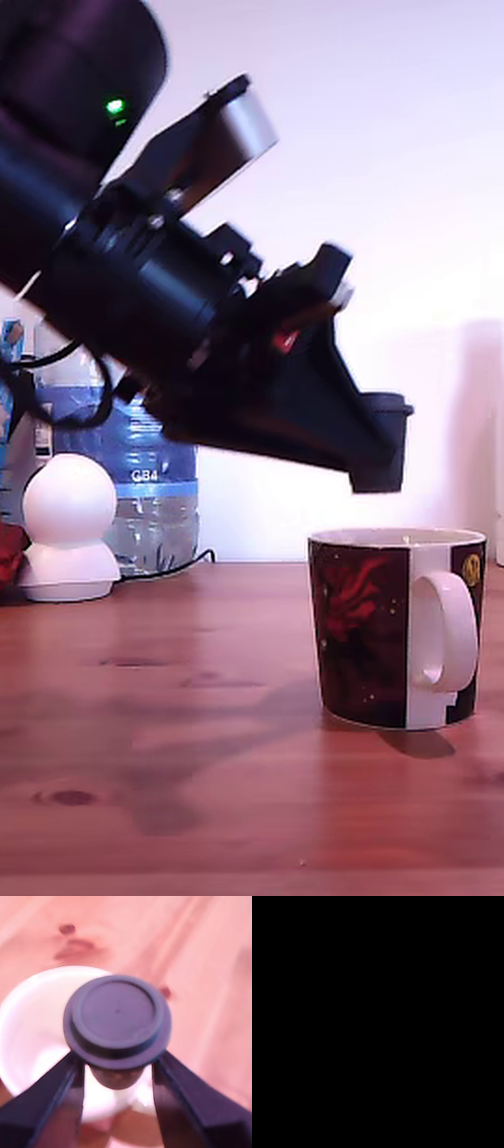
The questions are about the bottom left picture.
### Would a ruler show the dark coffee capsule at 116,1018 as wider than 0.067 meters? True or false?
False.

